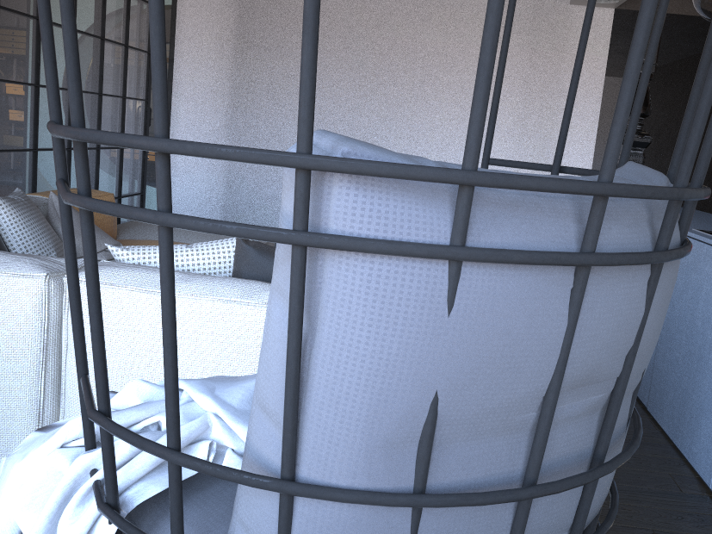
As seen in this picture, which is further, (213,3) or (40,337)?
(213,3)

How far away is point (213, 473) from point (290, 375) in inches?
4.5

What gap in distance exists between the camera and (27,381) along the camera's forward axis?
2140 mm

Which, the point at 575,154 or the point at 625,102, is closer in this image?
the point at 625,102

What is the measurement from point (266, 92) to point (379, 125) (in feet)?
3.59

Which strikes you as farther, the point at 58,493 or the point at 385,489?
the point at 58,493

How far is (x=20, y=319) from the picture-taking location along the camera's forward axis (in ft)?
6.92

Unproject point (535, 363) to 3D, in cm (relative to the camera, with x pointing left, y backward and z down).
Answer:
(-15, -63, 8)

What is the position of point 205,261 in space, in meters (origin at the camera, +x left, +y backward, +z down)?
(0.47, -2.39, -0.02)

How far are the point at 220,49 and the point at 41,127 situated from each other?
2.81 m

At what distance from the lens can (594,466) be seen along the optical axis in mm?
747

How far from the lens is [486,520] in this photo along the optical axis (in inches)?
26.7

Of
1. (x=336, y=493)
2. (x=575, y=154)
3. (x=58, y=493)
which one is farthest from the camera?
(x=575, y=154)

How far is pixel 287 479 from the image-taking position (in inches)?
25.0

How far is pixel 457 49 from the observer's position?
6871 millimetres

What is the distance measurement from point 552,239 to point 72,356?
1774 mm

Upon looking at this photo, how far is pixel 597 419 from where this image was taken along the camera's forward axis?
753mm

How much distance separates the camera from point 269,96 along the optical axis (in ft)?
23.3

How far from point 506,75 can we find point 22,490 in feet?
21.5

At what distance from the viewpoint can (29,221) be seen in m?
3.11

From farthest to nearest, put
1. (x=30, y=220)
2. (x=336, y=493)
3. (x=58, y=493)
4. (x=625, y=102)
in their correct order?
(x=30, y=220) → (x=58, y=493) → (x=336, y=493) → (x=625, y=102)

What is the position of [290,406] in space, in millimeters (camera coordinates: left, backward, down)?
(52, -615, 112)

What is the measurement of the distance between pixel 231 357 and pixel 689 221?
146 centimetres
